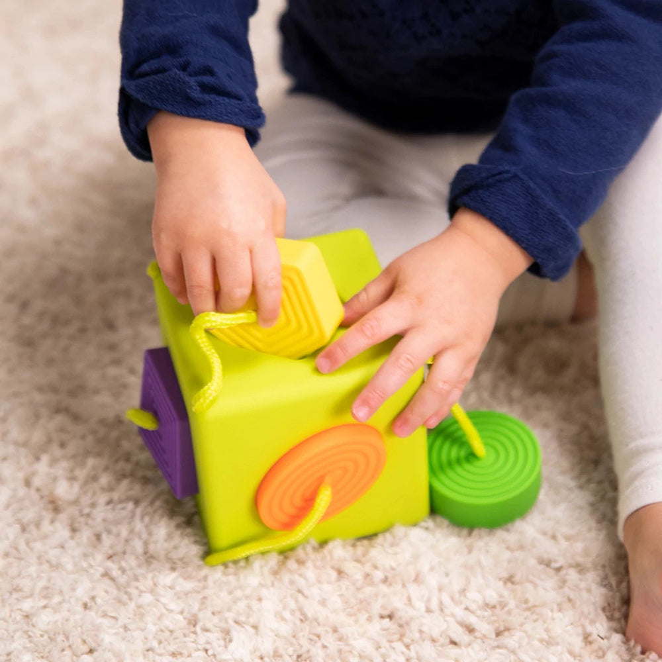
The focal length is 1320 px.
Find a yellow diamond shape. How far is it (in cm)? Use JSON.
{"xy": [296, 306], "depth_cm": 61.2}
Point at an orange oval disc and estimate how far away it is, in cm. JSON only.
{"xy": [319, 467], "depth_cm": 63.0}
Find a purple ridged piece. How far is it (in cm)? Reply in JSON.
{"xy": [169, 424], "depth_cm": 64.7}
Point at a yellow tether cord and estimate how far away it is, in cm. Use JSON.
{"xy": [280, 538], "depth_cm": 63.8}
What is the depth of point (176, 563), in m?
0.652
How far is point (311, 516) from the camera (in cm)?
62.7
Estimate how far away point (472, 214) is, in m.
0.664
